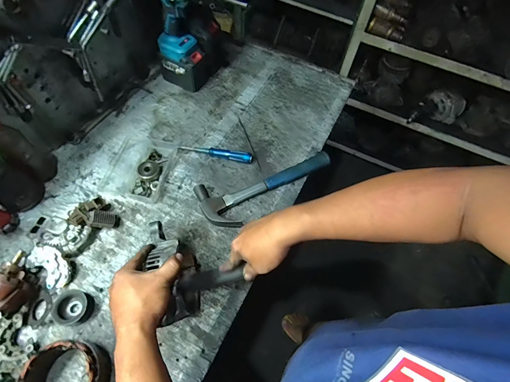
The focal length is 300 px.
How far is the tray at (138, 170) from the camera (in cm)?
70.7
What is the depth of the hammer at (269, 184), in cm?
69.0
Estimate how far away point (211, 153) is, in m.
0.727
